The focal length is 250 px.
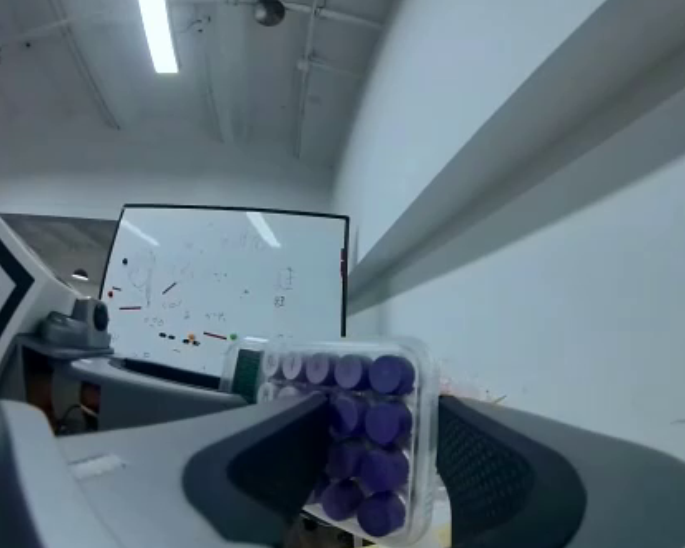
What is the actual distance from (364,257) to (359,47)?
1.533 meters

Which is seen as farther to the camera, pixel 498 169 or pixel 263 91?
pixel 263 91

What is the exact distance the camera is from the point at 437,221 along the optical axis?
680mm

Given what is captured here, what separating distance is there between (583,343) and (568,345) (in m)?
0.028

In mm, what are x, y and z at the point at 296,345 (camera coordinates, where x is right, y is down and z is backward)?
(-23, 35, -121)

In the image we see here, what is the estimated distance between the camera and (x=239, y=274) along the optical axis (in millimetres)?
1040

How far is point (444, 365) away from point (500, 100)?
0.653 m

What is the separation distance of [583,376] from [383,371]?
0.406 metres

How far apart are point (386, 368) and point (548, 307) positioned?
42.3 cm

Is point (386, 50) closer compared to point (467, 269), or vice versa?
point (467, 269)

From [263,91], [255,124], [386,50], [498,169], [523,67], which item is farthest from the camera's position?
[255,124]

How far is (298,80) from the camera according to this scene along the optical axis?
71.80 inches

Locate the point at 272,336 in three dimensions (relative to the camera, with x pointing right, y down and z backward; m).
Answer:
(-0.284, 0.249, -0.981)

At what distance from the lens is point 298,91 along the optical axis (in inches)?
76.67

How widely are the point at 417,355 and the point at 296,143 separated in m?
2.733

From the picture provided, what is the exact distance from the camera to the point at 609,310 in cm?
23.3

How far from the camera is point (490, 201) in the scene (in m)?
0.509

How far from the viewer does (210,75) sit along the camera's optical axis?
1687mm

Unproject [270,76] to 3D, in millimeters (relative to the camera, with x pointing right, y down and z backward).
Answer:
(-666, -1661, -1801)

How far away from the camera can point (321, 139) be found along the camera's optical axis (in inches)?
91.29

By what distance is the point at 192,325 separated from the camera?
0.967 meters

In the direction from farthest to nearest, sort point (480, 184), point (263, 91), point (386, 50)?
point (263, 91) → point (386, 50) → point (480, 184)

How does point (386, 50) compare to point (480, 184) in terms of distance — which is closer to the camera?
point (480, 184)
